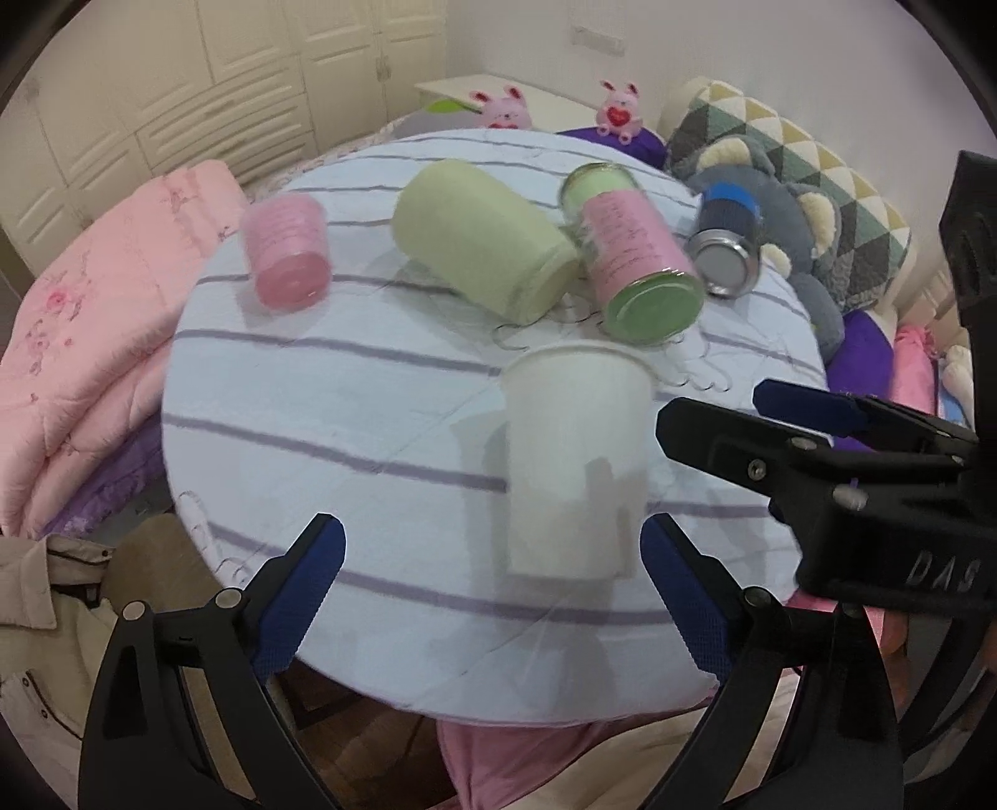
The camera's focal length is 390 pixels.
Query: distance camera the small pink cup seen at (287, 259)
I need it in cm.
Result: Estimated at 20.2 cm.
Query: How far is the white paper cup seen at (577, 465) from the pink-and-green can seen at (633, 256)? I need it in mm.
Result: My estimate is 131 mm.
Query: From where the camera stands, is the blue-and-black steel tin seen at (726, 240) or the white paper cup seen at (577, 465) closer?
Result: I'd say the white paper cup.
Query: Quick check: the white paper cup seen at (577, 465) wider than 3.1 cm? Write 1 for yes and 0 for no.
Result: 1
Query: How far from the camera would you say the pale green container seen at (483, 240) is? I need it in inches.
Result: Its depth is about 7.8 in.
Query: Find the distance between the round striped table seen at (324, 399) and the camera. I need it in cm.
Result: It's roughly 20.6 cm from the lens.
